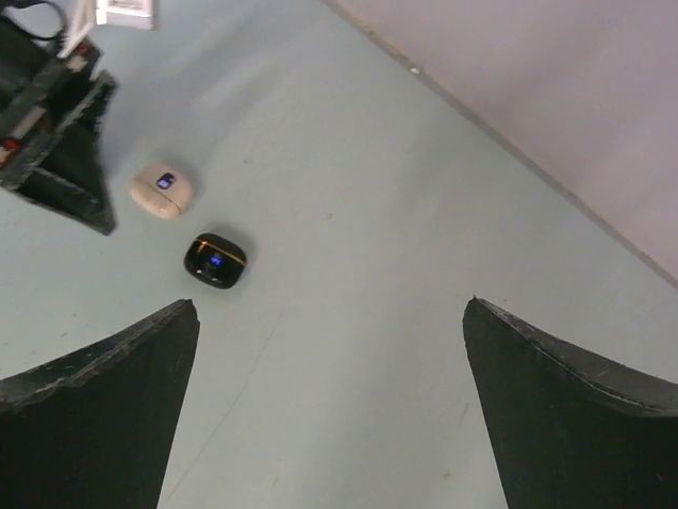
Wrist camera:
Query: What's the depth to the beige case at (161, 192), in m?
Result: ~0.433 meters.
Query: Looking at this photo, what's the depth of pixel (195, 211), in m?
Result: ~0.446 meters.
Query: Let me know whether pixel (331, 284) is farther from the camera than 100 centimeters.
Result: No.
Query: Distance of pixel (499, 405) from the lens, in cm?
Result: ~11.9 centimeters.
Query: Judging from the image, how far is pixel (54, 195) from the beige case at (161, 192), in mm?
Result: ~125 millimeters.
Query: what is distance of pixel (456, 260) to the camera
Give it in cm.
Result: ~51.3 centimeters.
